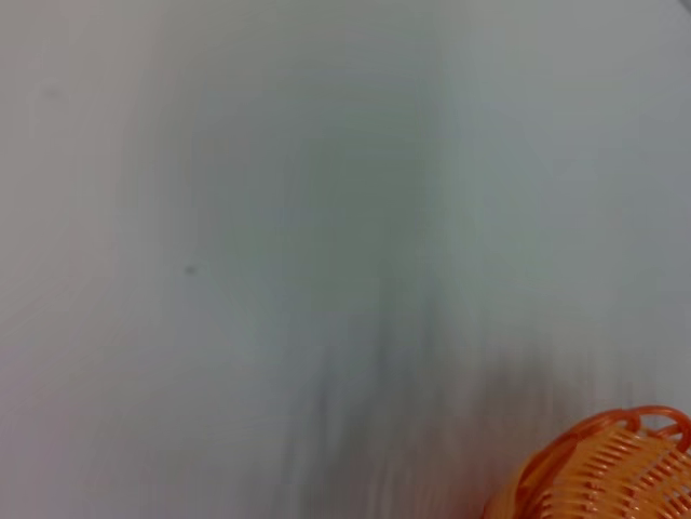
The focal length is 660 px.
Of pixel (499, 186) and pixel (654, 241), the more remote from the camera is pixel (654, 241).
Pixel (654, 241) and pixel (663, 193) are 36 mm apart.
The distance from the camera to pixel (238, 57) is 214 mm.
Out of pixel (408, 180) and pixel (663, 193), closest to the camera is pixel (408, 180).
